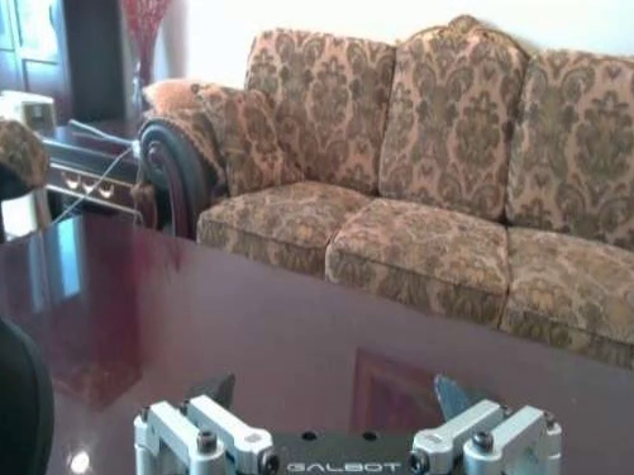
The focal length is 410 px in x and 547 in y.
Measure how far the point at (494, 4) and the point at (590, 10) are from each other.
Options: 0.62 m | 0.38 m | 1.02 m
0.38 m
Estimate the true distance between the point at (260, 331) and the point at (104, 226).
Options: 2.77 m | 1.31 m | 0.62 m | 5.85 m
0.62 m
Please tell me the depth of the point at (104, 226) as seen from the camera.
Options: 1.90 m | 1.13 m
1.13 m
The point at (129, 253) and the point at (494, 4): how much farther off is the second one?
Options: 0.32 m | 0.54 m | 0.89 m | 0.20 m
0.89 m
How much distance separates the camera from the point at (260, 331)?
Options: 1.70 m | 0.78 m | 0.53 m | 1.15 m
0.78 m
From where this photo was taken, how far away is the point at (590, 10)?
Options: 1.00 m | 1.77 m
1.77 m
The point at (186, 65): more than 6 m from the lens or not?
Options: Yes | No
No
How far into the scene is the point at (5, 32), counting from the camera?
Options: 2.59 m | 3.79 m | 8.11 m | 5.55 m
2.59 m
